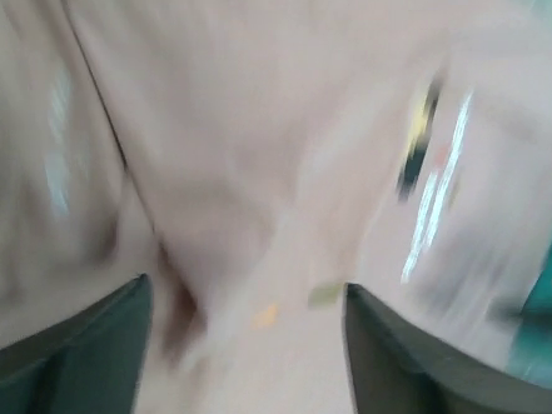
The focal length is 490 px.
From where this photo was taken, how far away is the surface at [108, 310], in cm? 11.2 centimeters
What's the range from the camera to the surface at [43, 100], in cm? 17.6 centimeters
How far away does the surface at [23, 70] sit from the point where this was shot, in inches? 6.7 inches
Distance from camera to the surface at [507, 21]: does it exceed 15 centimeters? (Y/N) Y
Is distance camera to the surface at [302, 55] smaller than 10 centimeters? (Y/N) N
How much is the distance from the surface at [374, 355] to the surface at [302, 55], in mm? 187 millimeters
